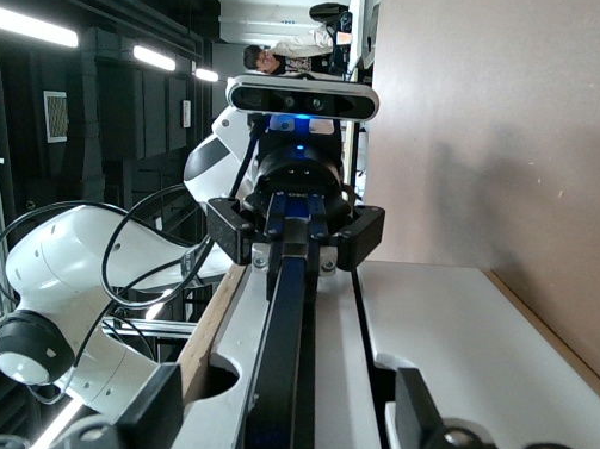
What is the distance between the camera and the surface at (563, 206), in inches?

about 10.5 inches

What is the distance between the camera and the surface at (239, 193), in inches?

about 15.4 inches

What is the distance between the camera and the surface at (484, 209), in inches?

about 15.6 inches

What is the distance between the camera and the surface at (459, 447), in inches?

about 4.2 inches

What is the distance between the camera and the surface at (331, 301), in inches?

about 11.3 inches

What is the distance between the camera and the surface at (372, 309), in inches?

about 10.9 inches

